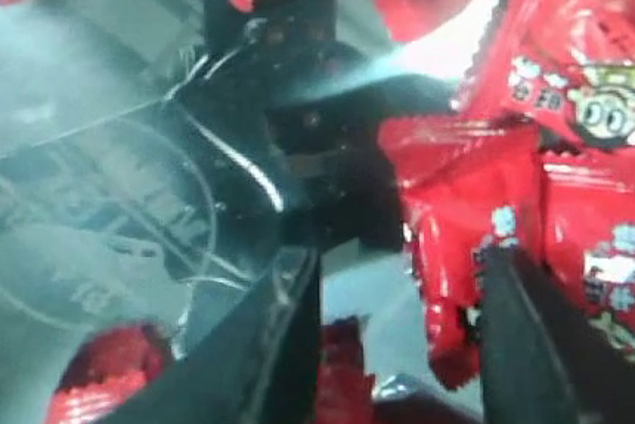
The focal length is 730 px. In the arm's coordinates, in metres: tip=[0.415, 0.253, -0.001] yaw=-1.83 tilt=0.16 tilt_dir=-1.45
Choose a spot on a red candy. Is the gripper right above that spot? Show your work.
Red candy: at (468, 176)
Spot straight below the gripper: (407, 300)
Gap right in the picture ≈ 0.008 m
Gap up in the picture ≈ 0.023 m
Picture right, in the arm's axes = (cos(yaw), sin(yaw)) = (cos(-1.83), sin(-1.83)) = (-0.256, -0.967)
Picture up, in the arm's axes = (-sin(yaw), cos(yaw)) = (0.967, -0.256)
Move = gap right × picture right + gap up × picture up = 0.008 × (-0.256, -0.967) + 0.023 × (0.967, -0.256) = (0.020, -0.014) m
Target = tip + move = (0.415, 0.253) + (0.020, -0.014) = (0.435, 0.239) m
Length of the move = √(0.020² + (-0.014)²) = 0.024 m
Lined up (within 0.02 m)? 0.024 ≥ 0.02, so no
